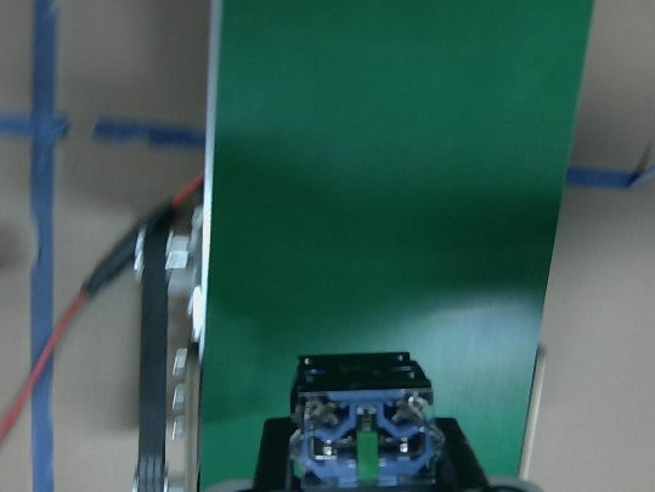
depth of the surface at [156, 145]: 26.8 cm
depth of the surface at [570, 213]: 33.1 cm
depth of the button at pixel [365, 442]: 13.5 cm
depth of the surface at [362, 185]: 22.1 cm
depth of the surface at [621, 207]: 33.9 cm
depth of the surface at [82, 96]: 25.6 cm
